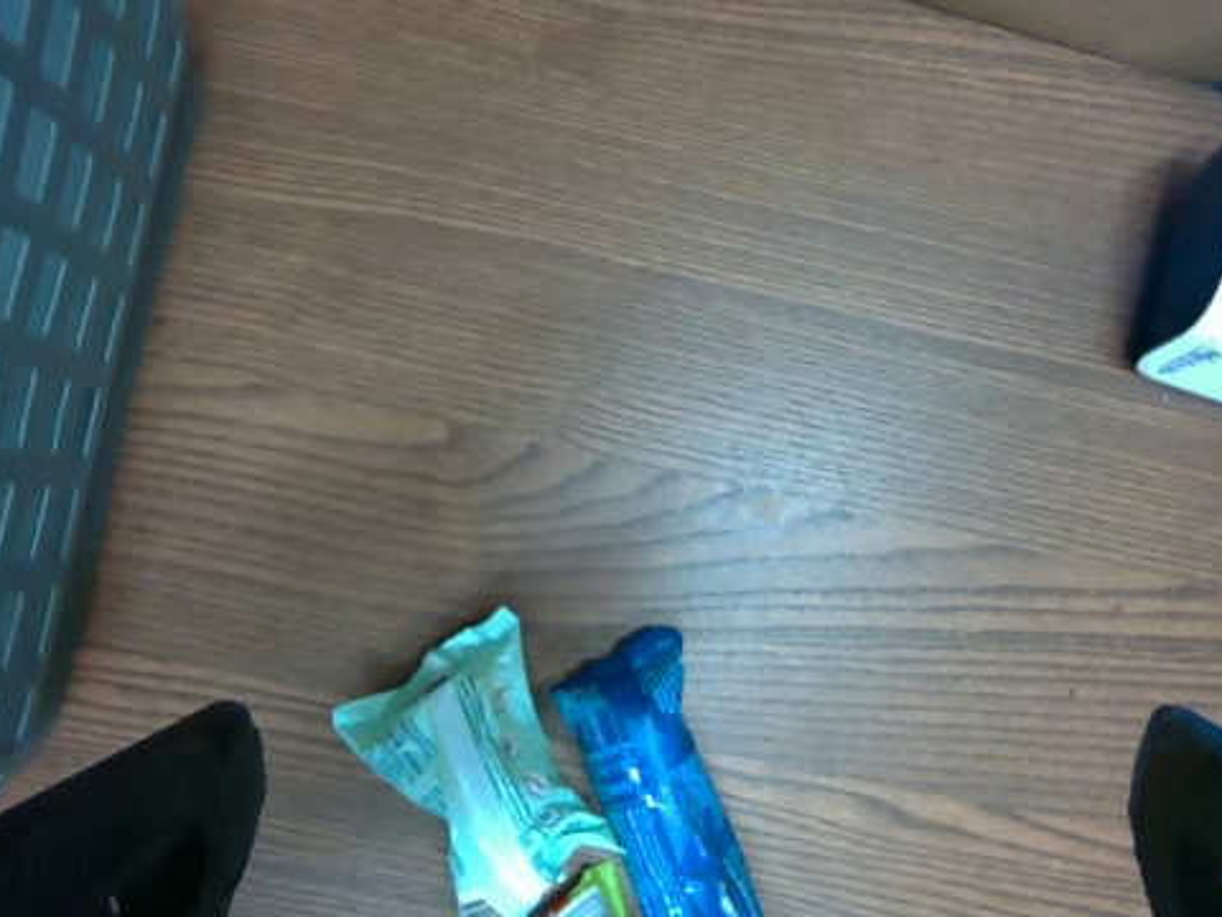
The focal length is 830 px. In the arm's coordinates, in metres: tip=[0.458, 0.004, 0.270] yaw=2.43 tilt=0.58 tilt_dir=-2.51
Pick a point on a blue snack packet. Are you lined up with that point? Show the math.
Blue snack packet: at (617, 699)
Where the gripper would land: (594, 601)
Gap right in the picture: about 0.009 m
Gap up in the picture: about -0.037 m
Picture right, in the arm's axes = (cos(yaw), sin(yaw)) = (cos(2.43), sin(2.43)) = (-0.757, 0.653)
Picture up, in the arm's axes = (-sin(yaw), cos(yaw)) = (-0.653, -0.757)
Move = gap right * picture right + gap up * picture up = 0.009 * (-0.757, 0.653) + (-0.037) * (-0.653, -0.757) = (0.017, 0.034) m
Goal = tip + move = (0.458, 0.004) + (0.017, 0.034) = (0.475, 0.038) m
Distance to move = sqrt(0.017^2 + 0.034^2) = 0.038 m
Lined up (within 0.02 m)? 0.038 >= 0.02, so no
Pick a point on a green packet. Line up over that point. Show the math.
Green packet: at (446, 737)
Where the gripper would land: (594, 601)
Gap right in the picture: about -0.056 m
Gap up in the picture: about -0.048 m
Picture right, in the arm's axes = (cos(yaw), sin(yaw)) = (cos(2.43), sin(2.43)) = (-0.757, 0.653)
Picture up, in the arm's axes = (-sin(yaw), cos(yaw)) = (-0.653, -0.757)
Move = gap right * picture right + gap up * picture up = -0.056 * (-0.757, 0.653) + (-0.048) * (-0.653, -0.757) = (0.074, 0.000) m
Goal = tip + move = (0.458, 0.004) + (0.074, 0.000) = (0.532, 0.004) m
Distance to move = sqrt(0.074^2 + 0.000^2) = 0.074 m
Lined up already (within 0.02 m)? 0.074 >= 0.02, so no
